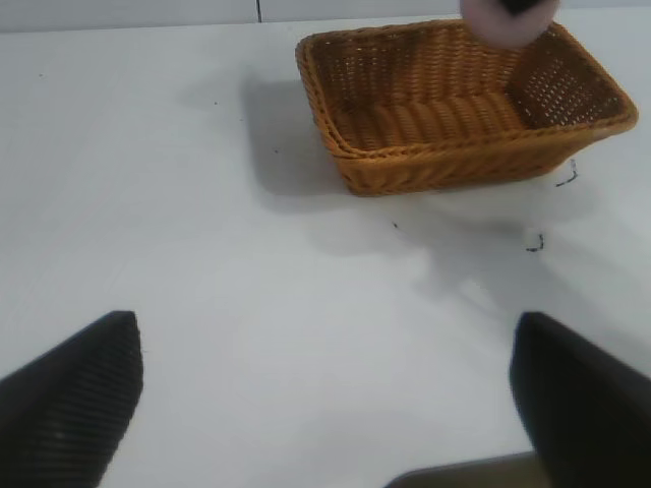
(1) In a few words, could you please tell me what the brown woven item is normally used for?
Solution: Holding or carrying things
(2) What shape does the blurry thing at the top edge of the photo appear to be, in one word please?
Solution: Round
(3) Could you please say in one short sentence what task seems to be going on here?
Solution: A pink object seems to be being placed into or taken out of a basket.
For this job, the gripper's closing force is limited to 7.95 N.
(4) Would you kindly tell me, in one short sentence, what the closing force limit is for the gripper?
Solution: The gripper's closing force limit is 7.95 N.
(5) How far does the basket at pixel <448, 167> lie from the point of view of this shot?
Solution: roughly 16.6 inches
